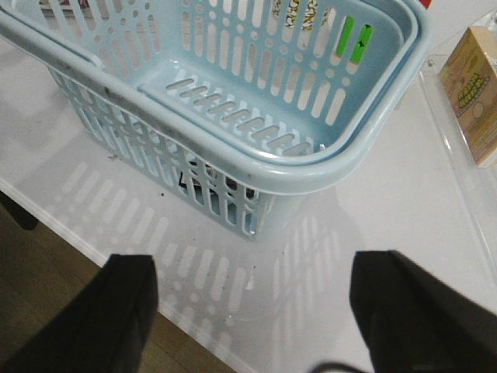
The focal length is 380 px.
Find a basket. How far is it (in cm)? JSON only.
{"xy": [247, 110], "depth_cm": 47.8}
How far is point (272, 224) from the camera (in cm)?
34.2
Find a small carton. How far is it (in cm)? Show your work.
Location: (468, 75)
Endpoints: (468, 29), (468, 147)
Span in pixels = 147 - 29 = 118 px
True span ≈ 14.5 cm
Distance = focal length * true span / span in pixels = 380 * 14.5 / 118 = 46.7 cm
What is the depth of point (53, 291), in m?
1.127
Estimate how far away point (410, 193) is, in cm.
43.9
